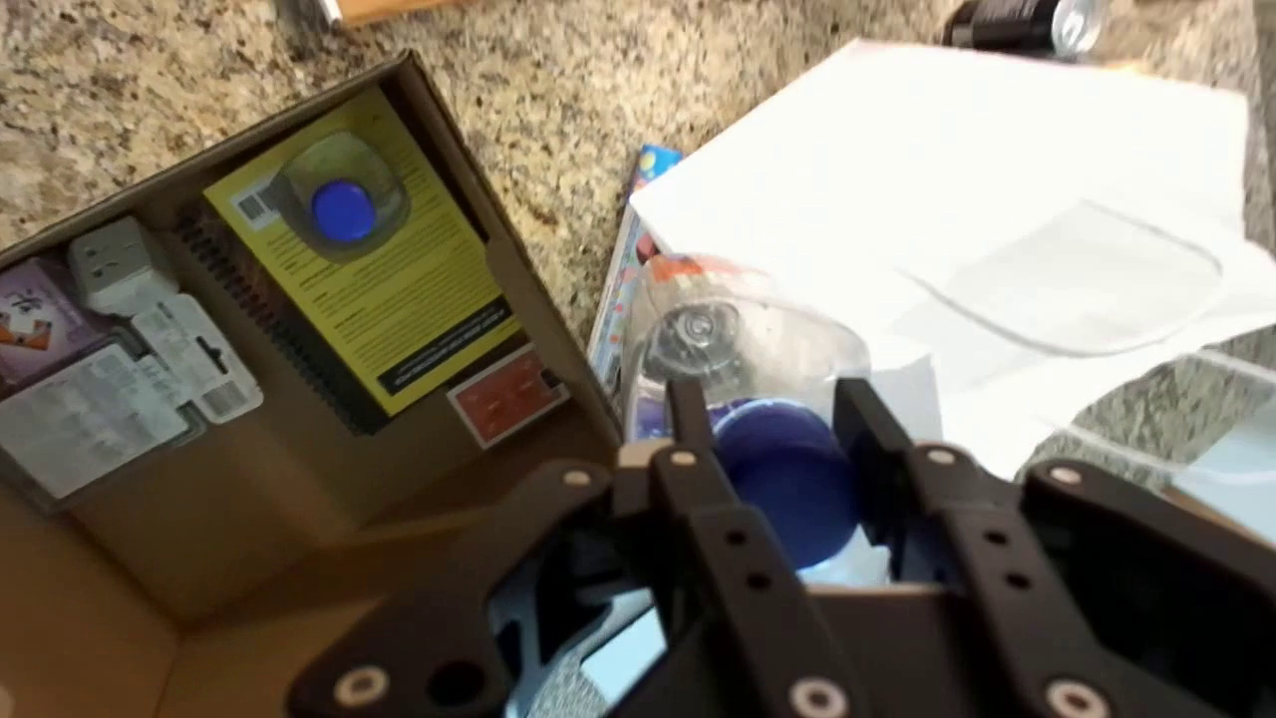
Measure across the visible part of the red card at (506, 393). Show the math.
Real size ≈ 6.4 cm
Edge pixels: (490, 366), (526, 425)
Size in the image = sqrt((526 - 490)^2 + (425 - 366)^2) = 69 px
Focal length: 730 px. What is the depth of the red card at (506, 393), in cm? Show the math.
Distance from the camera = focal length * real size / size in the image = 730 * 6.4 / 69 = 67.7 cm
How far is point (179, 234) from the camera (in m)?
0.525
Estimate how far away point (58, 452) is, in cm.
52.6
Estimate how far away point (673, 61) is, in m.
0.626
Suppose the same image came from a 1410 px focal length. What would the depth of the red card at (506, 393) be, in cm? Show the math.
Distance from the camera = focal length * real size / size in the image = 1410 * 6.4 / 69 = 130.8 cm
